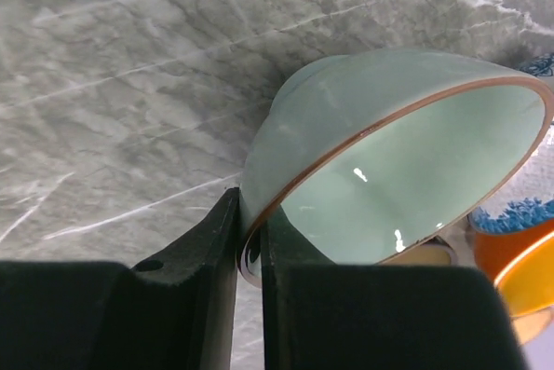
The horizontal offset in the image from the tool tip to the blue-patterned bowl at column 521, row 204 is 0.172 m to the right.
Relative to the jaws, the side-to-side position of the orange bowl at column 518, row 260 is 0.187 m to the right.
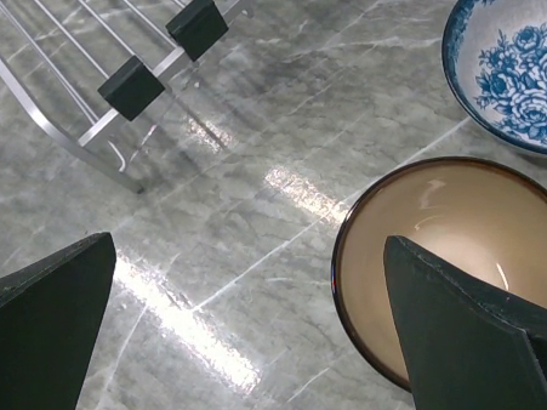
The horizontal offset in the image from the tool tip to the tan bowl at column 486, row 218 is 0.119 m to the right.
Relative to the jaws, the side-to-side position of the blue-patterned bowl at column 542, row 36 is 0.169 m to the right.
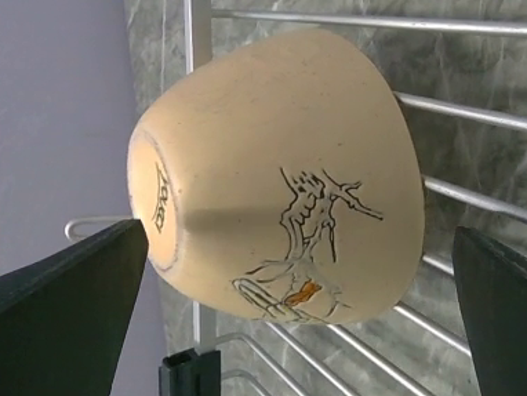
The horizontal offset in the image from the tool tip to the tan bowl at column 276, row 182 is 0.006 m to the left.
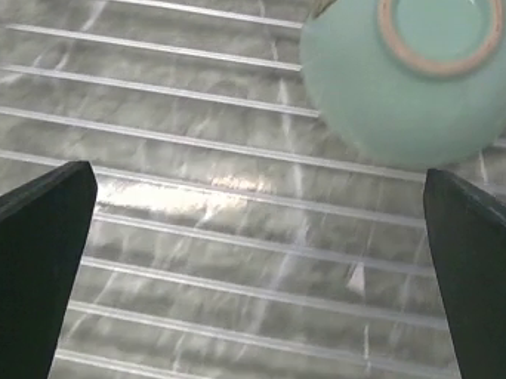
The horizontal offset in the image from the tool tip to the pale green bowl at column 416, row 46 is 0.062 m to the right.
